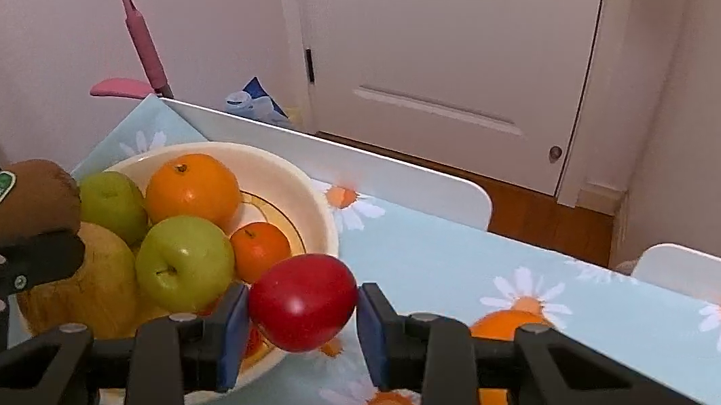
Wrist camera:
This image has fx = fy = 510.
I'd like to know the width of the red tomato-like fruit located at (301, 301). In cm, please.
3.0
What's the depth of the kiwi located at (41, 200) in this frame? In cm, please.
17.4
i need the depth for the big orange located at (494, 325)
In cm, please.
22.5
